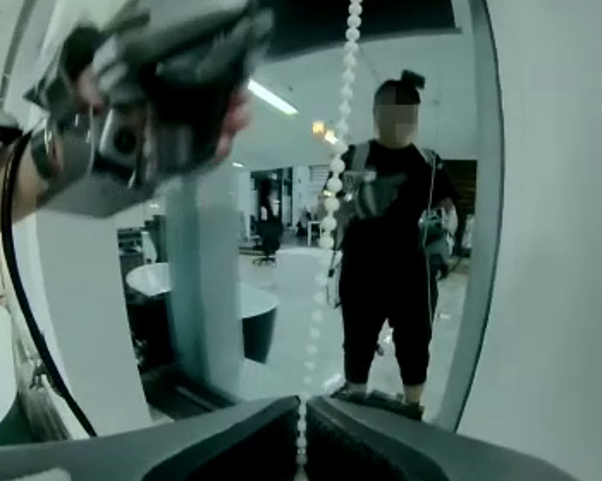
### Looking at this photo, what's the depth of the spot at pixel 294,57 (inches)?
That's 91 in.

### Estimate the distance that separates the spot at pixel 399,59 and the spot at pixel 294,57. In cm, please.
My estimate is 102 cm.

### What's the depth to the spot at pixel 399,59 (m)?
It's roughly 2.24 m from the lens.

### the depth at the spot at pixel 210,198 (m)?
Around 0.79 m.

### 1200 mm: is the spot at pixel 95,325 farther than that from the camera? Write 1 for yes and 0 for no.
0

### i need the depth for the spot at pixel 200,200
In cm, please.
About 76 cm.

